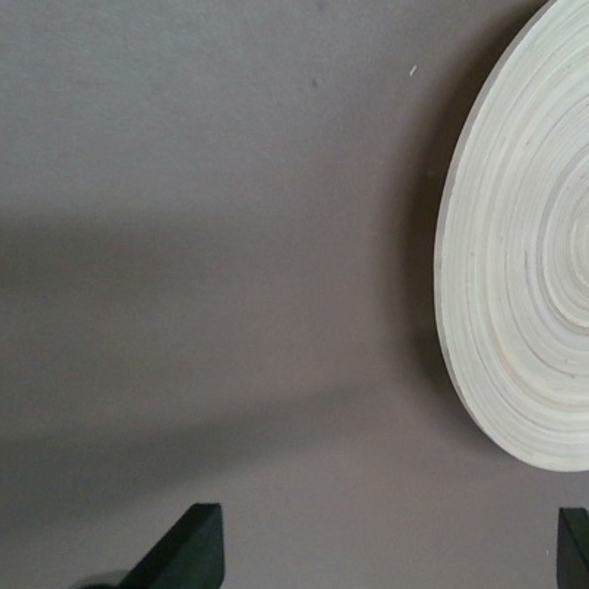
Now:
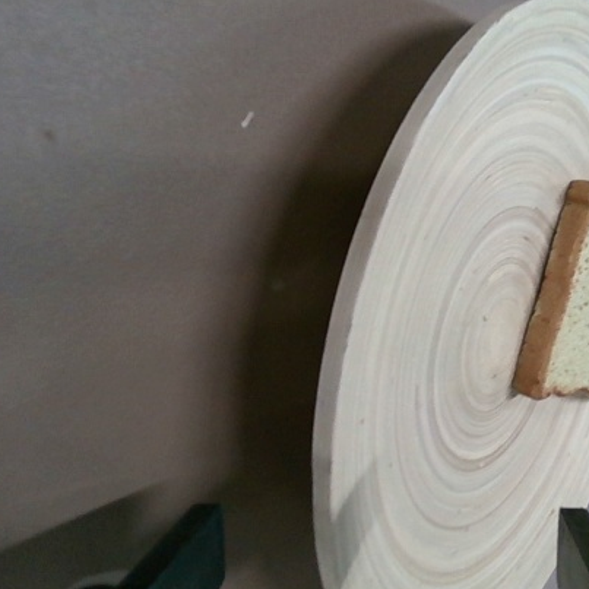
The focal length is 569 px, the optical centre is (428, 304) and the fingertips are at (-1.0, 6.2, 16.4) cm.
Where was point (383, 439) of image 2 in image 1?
[493, 278]
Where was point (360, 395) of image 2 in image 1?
[469, 234]
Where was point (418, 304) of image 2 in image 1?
[525, 191]
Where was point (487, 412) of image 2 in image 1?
out of view
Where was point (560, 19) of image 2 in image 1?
out of view
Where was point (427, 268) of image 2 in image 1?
[531, 166]
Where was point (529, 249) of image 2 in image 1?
out of view
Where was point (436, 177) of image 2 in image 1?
[531, 100]
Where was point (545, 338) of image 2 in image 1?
out of view
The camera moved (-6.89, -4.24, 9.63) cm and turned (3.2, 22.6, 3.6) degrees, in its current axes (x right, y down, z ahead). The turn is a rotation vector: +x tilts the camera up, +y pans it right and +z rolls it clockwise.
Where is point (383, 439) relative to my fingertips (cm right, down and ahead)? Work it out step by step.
In image 1: (493, 278)
Lens distortion: small
Corrected for the turn = (493, 278) rotated by (-3.2, -22.6, -3.6) degrees = (263, 313)
Disparity in y = 313 − 439 = -126 px
Pixels from centre = 313 − 304 = 9 px
Depth = (focal length × move down − pixels from centre × move ahead) / disparity = (569 × (-4.24) − 9 × 9.63) / (-126) = (-2412.56 − 86.67) / (-126) = -2499.23 / (-126) = 19.8 cm
Right of the camera = (x − centre x) × depth / focal length = (383 − 428) × 19.8 / 569 = -1.6 cm
Down from the camera = (y − centre y) × depth / focal length = (439 − 304) × 19.8 / 569 = 4.7 cm
From the fingertips = (right, down, depth) − fingertips = (-1.6, 4.7, 19.8) − (-1.0, 6.2, 16.4) = (-0.6, -1.5, 3.4) cm
Between the fingers? no
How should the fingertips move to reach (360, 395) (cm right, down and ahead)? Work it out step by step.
In image 1: (469, 234)
Lens distortion: small
Corrected for the turn = (469, 234) rotated by (-3.2, -22.6, -3.6) degrees = (235, 268)
Disparity in y = 268 − 395 = -127 px
Pixels from centre = 268 − 304 = -36 px
Depth = (focal length × move down − pixels from centre × move ahead) / disparity = (569 × (-4.24) − (-36) × 9.63) / (-127) = (-2412.56 − (-346.68)) / (-127) = -2065.88 / (-127) = 16.3 cm
Right of the camera = (x − centre x) × depth / focal length = (360 − 428) × 16.3 / 569 = -1.9 cm
Down from the camera = (y − centre y) × depth / focal length = (395 − 304) × 16.3 / 569 = 2.6 cm
From the fingertips = (right, down, depth) − fingertips = (-1.9, 2.6, 16.3) − (-1.0, 6.2, 16.4) = (-0.9, -3.6, -0.1) cm
Between the fingers? no
